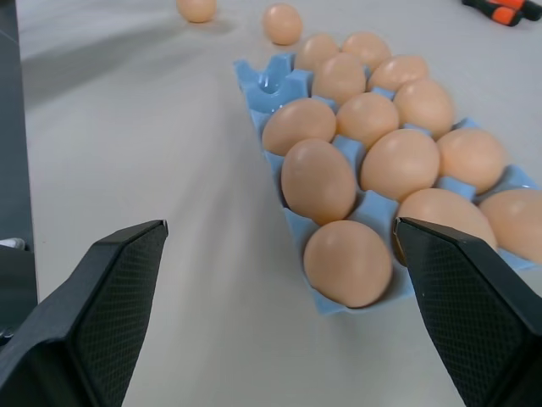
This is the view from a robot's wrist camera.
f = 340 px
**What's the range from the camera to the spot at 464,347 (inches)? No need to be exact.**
Approximately 3 in.

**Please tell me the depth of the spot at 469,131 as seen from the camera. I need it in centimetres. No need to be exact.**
The depth is 20 cm.

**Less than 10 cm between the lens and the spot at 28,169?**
nope

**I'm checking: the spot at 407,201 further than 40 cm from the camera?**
nope

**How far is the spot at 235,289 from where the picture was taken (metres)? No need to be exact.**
It's 0.18 m away.

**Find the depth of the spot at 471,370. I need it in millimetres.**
67 mm.

